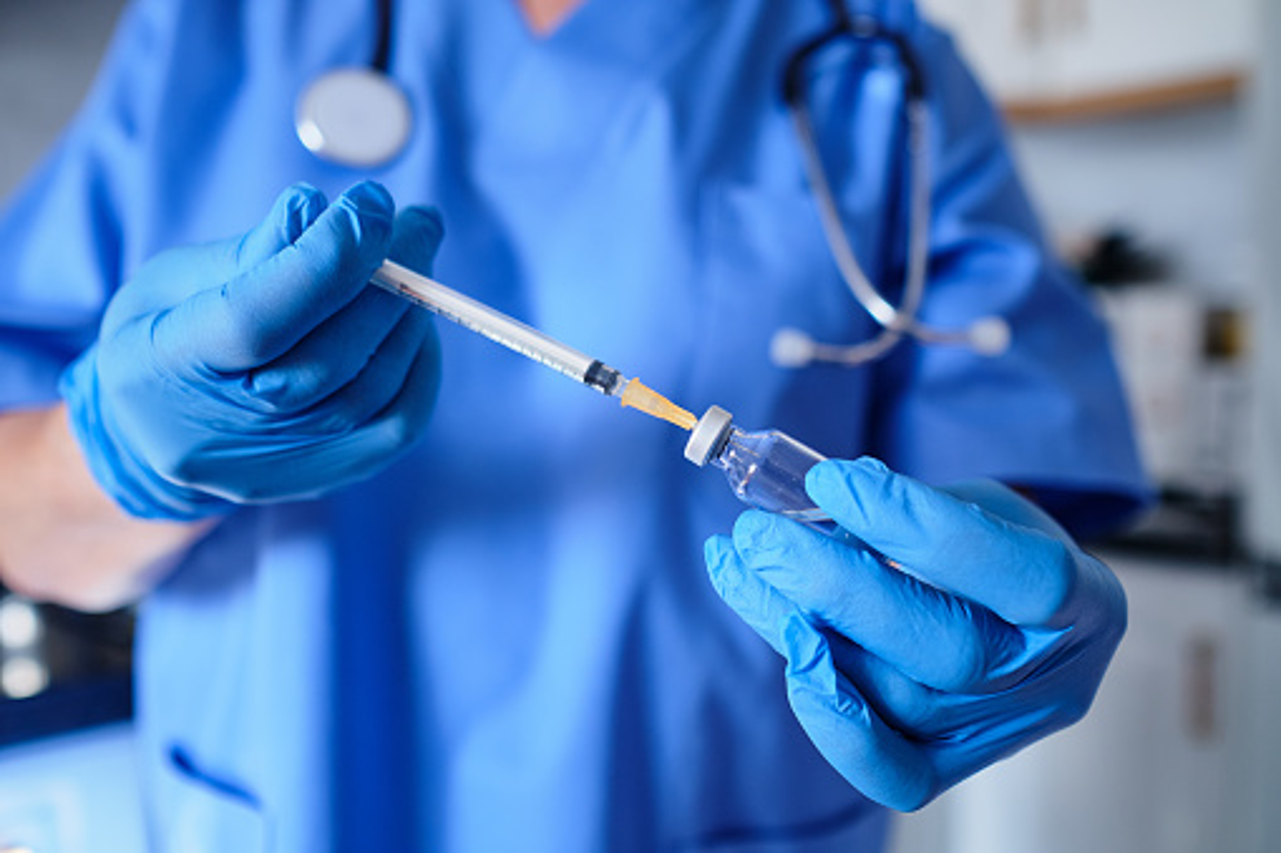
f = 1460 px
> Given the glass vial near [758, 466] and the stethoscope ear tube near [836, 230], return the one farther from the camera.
the stethoscope ear tube
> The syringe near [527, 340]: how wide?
about 0.7 cm
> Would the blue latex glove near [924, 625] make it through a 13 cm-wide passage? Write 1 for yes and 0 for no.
1
